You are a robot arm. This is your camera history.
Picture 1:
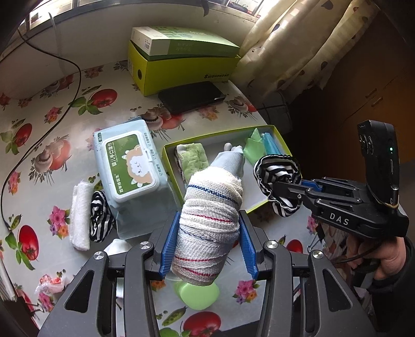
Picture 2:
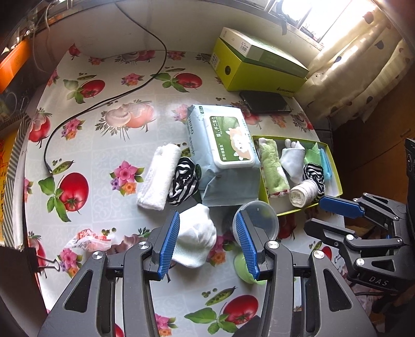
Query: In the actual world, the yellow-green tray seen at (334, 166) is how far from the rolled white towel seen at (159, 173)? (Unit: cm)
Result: 45.0
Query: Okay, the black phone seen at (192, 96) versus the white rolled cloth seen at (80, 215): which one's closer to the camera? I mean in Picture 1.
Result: white rolled cloth
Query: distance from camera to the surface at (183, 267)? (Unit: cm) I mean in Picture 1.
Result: 9.0
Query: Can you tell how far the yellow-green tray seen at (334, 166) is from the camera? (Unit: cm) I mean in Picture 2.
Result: 34.5
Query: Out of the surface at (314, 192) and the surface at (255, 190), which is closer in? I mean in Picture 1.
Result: surface at (314, 192)
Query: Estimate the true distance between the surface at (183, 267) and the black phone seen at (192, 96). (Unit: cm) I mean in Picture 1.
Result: 36.3
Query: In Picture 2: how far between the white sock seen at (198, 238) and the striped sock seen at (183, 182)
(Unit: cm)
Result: 8.0
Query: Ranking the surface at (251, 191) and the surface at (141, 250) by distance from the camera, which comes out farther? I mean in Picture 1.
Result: surface at (251, 191)
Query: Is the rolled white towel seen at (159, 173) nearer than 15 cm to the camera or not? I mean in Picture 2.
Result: No.
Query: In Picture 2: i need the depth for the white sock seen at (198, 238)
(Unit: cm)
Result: 19.2
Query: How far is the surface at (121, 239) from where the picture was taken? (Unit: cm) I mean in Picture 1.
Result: 18.5
